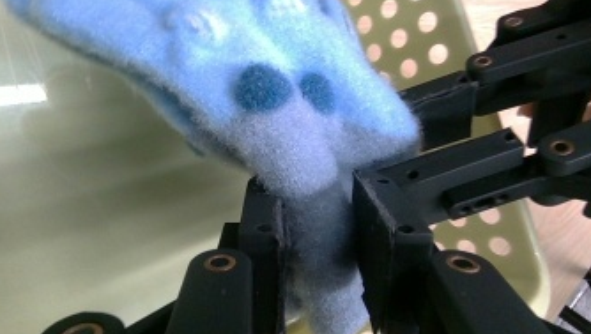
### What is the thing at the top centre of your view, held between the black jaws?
A fuzzy blue cloth item

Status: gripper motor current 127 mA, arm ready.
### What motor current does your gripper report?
The gripper motor current is 127 mA.

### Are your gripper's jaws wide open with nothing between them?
No, the jaws are closed around something.

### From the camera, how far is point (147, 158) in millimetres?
161 millimeters

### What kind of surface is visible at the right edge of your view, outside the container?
It is a light surface that looks like wood.

